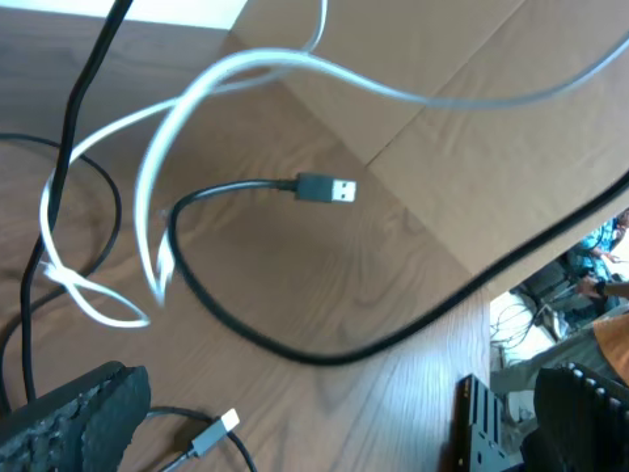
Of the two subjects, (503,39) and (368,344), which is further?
(503,39)

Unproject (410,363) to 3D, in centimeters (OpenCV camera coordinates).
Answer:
(13.0, 17.1, 56.3)

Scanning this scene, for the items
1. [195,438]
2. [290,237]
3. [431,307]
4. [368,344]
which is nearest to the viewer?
[195,438]

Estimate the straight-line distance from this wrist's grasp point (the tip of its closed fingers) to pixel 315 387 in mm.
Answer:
359

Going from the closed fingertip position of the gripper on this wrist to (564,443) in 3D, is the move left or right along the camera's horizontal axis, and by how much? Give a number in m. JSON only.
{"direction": "right", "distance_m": 0.044}

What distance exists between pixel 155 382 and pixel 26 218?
169 mm

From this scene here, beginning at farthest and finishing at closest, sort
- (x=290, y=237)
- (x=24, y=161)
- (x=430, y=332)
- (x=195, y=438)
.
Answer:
(x=430, y=332) → (x=290, y=237) → (x=24, y=161) → (x=195, y=438)

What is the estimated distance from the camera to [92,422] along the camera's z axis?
7.6cm

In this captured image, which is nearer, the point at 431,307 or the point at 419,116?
the point at 431,307

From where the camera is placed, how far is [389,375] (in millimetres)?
519

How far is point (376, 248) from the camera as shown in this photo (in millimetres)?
709

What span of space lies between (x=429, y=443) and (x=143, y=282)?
0.362 m

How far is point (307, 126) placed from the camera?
848 millimetres

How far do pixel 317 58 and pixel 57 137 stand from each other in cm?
57.6

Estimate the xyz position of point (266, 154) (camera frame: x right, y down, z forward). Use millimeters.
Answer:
(-74, -129, 677)

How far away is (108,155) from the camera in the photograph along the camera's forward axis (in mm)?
459

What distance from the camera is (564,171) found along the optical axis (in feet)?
2.533

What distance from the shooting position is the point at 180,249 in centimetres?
44.0

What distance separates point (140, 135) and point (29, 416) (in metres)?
0.493

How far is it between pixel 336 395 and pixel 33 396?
266 mm

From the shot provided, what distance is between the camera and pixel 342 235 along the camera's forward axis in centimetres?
66.4

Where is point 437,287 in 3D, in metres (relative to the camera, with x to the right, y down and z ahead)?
(0.224, 0.094, 0.761)

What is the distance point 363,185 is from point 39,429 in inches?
31.32

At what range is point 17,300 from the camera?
0.315 meters

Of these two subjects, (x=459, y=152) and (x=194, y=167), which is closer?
(x=194, y=167)

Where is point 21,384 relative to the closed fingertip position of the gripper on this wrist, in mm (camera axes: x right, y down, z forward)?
(-192, 61, 189)

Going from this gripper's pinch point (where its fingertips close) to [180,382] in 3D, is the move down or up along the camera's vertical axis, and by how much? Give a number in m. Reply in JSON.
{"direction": "down", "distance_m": 0.083}
